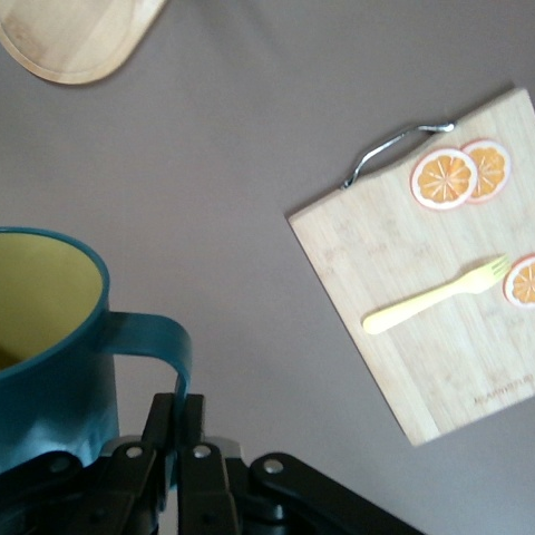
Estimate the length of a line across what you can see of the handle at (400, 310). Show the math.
Actual span ≈ 10.0 cm
Edges: (365, 328), (454, 284)
Span in the image = √((454 − 365)² + (328 − 284)²) = 99 px
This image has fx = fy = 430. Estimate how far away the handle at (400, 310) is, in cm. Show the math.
Depth = focal length × actual span ÷ span in the image = 430 × 10.0 ÷ 99 = 43.4 cm
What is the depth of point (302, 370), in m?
0.502
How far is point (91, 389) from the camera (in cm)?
13.4
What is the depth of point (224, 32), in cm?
38.2
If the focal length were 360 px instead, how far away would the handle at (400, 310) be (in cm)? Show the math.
Depth = focal length × actual span ÷ span in the image = 360 × 10.0 ÷ 99 = 36.4 cm
